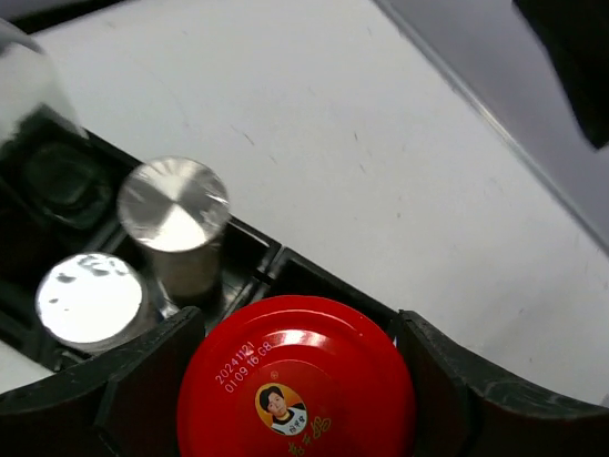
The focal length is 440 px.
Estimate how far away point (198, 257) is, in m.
0.294
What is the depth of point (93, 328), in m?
0.253
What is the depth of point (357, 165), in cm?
50.5
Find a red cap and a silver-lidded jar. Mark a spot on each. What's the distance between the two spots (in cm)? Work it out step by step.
Red cap: at (297, 398), depth: about 9.8 cm
Silver-lidded jar: at (172, 202), depth: about 28.1 cm
Offset in the image plane: about 11.4 cm
Depth offset = 28.1 - 9.8 = 18.3 cm
Straight-line distance = sqrt(offset in the image plane^2 + depth offset^2) = sqrt(11.4^2 + 18.3^2) = 21.6 cm
